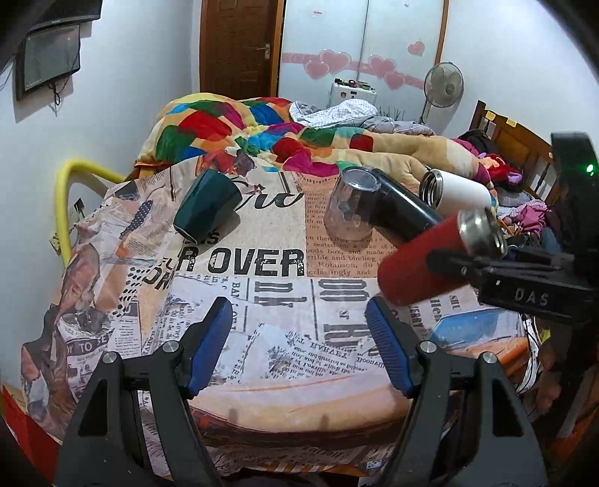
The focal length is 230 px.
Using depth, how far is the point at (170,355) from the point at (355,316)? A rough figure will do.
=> 21 cm.
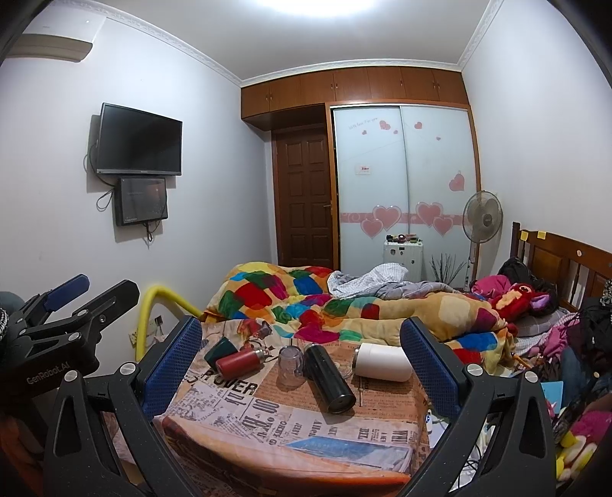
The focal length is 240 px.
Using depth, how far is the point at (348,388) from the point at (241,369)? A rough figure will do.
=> 27 cm.
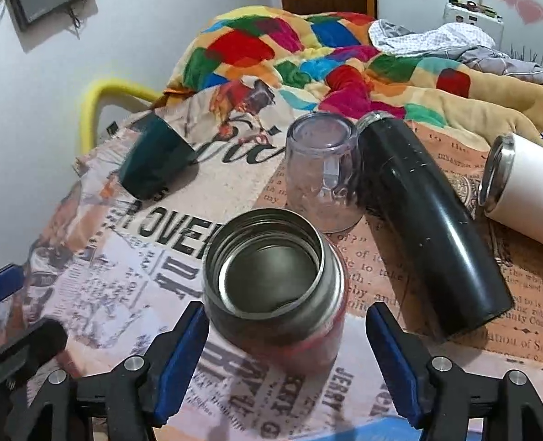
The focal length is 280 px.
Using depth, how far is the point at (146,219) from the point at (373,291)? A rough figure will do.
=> 25 cm.
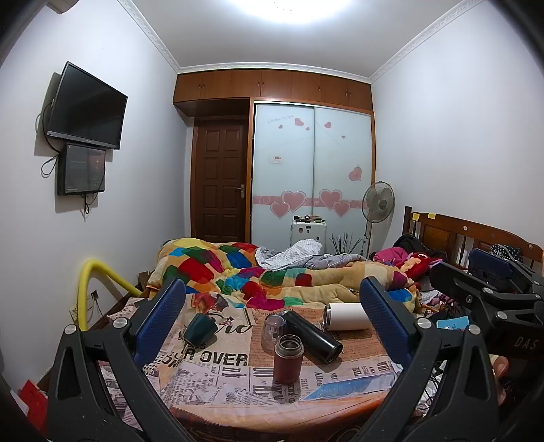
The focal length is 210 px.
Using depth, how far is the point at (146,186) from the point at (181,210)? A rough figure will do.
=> 104 cm.
